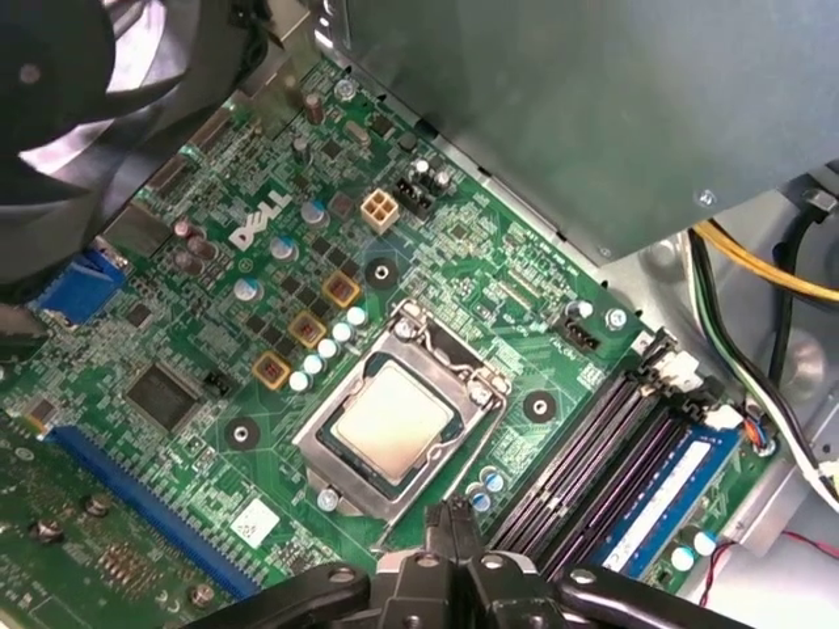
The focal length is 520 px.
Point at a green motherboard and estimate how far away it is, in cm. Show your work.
Pixel: (188, 383)
Opposite edges: (182, 518), (467, 175)
Size in pixels = √((467 − 182)² + (518 − 175)²) = 446 px
True size ≈ 15.9 cm
Distance = focal length × true size / size in pixels = 520 × 15.9 / 446 = 18.5 cm
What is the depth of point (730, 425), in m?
0.17
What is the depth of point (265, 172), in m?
0.19
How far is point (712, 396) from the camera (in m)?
0.17
